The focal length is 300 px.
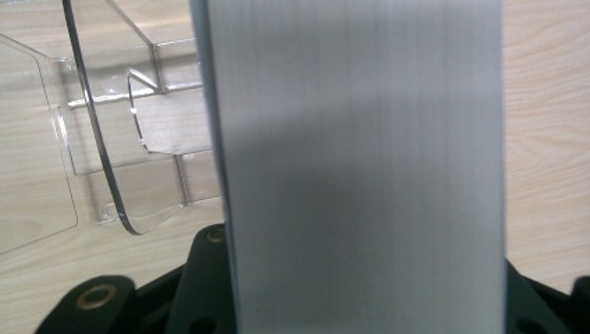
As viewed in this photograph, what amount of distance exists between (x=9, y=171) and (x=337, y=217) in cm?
31.3

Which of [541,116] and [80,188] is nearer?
[80,188]

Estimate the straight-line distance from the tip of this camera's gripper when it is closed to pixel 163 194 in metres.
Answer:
0.197

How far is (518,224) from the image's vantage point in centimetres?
31.5

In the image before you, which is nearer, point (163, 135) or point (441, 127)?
point (441, 127)

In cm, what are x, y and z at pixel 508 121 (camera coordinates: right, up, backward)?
(21.9, 4.7, -30.8)

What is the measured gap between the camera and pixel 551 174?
318mm

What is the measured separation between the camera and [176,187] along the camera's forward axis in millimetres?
266

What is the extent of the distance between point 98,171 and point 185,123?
85mm

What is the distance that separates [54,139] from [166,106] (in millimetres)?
95

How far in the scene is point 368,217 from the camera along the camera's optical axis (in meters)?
0.051

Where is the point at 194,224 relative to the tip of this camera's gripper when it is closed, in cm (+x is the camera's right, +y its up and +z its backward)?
(-10.0, -4.4, -15.6)

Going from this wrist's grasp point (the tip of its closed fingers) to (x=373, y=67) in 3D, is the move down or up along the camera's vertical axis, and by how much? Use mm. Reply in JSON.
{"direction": "up", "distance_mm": 23}

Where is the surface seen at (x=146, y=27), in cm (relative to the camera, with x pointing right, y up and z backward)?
(-12.7, 12.0, -25.5)

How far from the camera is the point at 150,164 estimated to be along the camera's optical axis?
262mm

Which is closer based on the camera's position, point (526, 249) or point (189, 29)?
point (189, 29)

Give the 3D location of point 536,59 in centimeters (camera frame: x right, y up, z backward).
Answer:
(24.9, 11.2, -30.9)

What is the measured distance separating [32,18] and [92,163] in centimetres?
12.5

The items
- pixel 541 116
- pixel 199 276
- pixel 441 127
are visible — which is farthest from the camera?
pixel 541 116

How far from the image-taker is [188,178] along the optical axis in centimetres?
26.7

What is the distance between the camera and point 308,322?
55mm

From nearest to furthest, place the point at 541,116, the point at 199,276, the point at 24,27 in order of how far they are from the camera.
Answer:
the point at 199,276
the point at 24,27
the point at 541,116

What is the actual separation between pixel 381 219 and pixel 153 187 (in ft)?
0.831

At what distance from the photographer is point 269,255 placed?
0.053 m

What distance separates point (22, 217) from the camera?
25.0 cm

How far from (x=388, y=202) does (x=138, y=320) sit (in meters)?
0.059

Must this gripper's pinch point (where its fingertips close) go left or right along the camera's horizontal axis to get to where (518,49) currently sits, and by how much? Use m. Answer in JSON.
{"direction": "right", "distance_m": 0.218}
